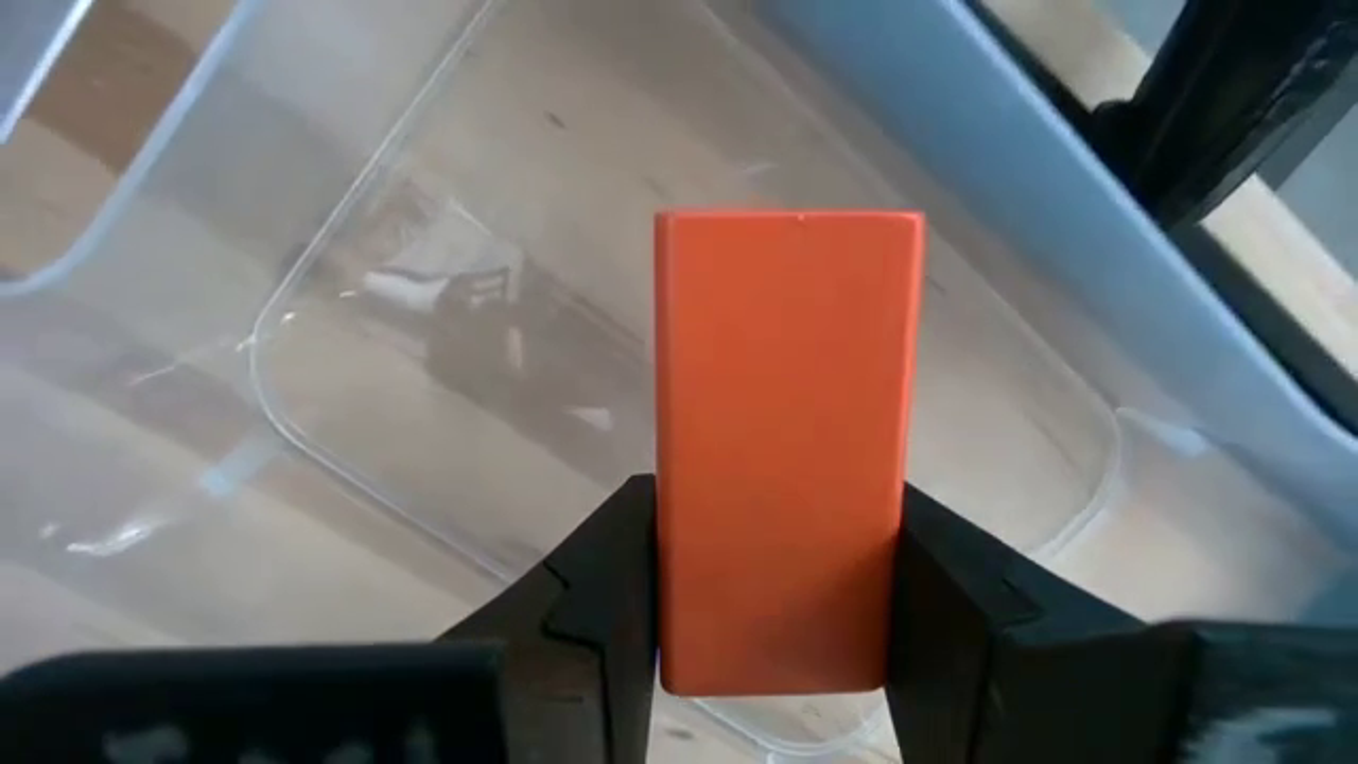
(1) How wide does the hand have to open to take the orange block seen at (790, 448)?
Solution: Just about 29 mm.
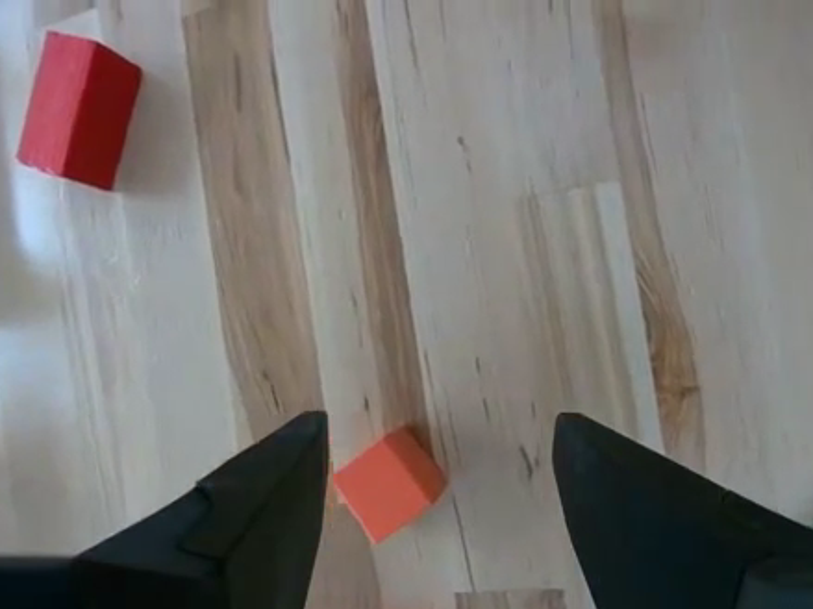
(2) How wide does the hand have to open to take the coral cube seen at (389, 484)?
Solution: Just about 36 mm.
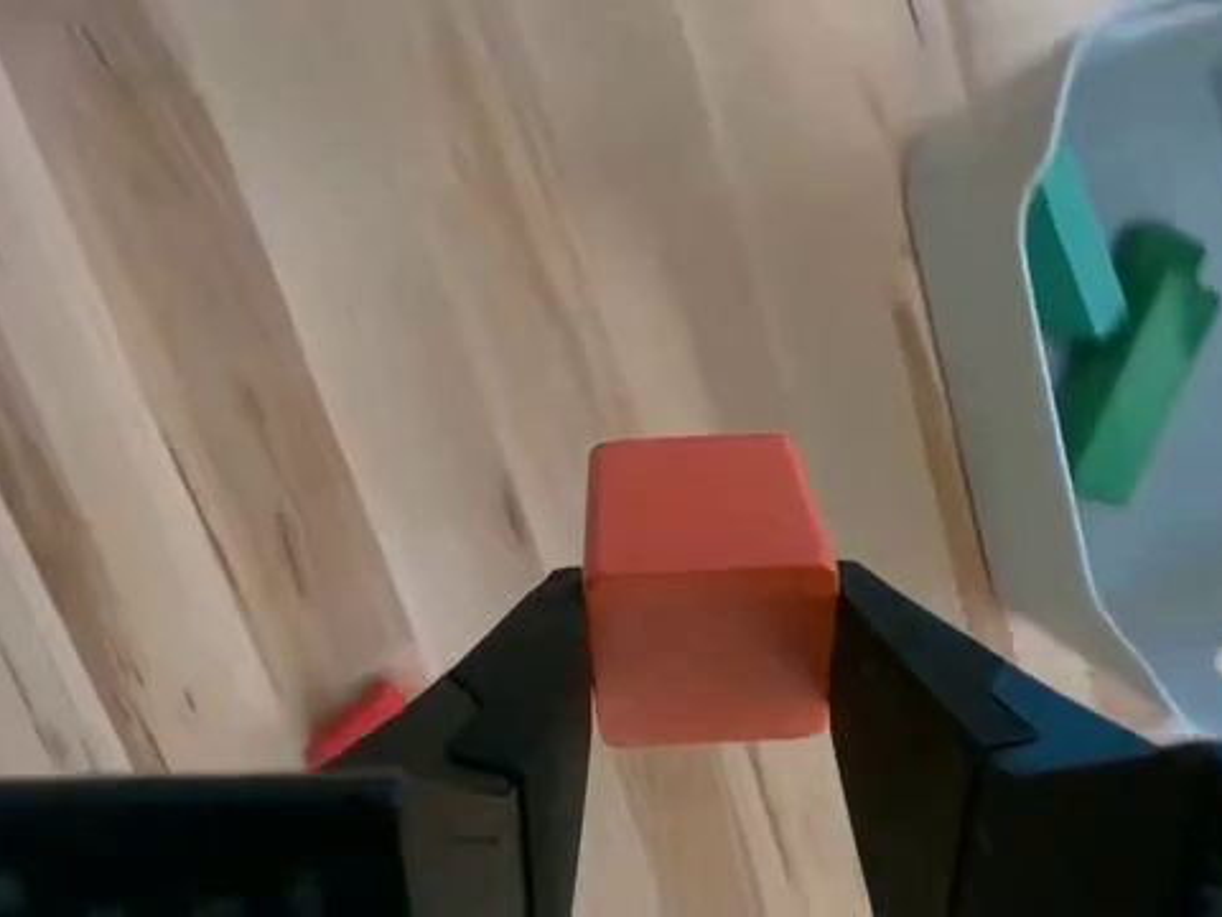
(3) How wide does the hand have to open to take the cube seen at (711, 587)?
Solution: Just about 29 mm.
